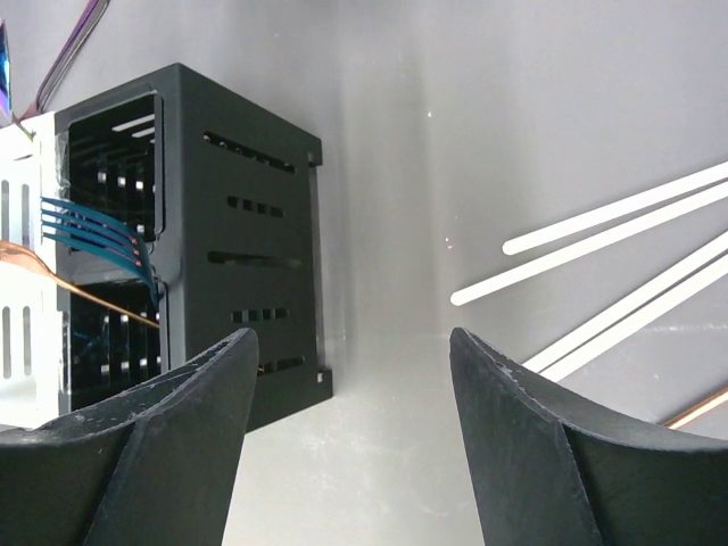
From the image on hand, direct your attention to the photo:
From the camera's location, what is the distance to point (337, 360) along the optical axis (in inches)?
12.60

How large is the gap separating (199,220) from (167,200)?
0.056 ft

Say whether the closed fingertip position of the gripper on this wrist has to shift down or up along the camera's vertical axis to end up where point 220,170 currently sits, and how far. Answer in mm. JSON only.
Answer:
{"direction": "up", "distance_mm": 77}

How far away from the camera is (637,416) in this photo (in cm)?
23.5

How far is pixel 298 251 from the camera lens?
0.965 ft

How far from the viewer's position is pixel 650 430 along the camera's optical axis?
70 mm

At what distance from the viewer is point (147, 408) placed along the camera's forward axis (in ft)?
0.263

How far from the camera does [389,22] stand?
307 mm

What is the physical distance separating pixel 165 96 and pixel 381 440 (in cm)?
24.4

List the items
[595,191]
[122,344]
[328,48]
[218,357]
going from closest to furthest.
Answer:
[218,357]
[595,191]
[122,344]
[328,48]

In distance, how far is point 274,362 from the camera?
0.267 meters

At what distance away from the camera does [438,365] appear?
0.286m

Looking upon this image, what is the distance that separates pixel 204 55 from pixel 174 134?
219mm

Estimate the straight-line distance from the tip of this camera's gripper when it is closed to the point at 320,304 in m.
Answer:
0.181

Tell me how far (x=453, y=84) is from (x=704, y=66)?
132 millimetres

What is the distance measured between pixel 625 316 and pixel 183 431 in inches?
9.22

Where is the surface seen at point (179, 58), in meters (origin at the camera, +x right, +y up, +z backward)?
(-0.167, 0.198, -0.400)

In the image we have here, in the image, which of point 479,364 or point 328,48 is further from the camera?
point 328,48

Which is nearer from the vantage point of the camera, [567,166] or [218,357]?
[218,357]

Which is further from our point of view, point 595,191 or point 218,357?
point 595,191

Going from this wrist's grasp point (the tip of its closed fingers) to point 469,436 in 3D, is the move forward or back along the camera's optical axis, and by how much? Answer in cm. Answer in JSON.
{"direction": "back", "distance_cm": 2.7}

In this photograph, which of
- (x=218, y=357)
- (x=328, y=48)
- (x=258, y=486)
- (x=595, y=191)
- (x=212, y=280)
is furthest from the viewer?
(x=258, y=486)

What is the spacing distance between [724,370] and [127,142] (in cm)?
35.8

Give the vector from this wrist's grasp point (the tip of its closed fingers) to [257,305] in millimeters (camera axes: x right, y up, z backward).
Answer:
(-57, 4, -105)

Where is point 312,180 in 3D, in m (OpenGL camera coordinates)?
(-0.038, 0.071, -0.326)

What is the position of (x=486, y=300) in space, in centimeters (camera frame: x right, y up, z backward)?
(7.5, -1.5, -27.3)

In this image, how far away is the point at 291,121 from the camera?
1.123 ft
